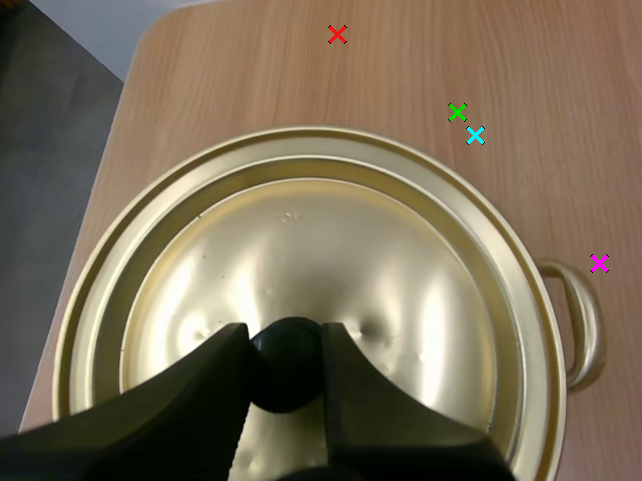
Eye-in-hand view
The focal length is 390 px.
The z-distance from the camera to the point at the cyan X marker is 267 mm.
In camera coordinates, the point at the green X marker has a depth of 277 mm.
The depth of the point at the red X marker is 331 mm.
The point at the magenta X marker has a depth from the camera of 221 mm.
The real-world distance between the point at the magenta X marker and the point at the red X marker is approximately 264 mm.
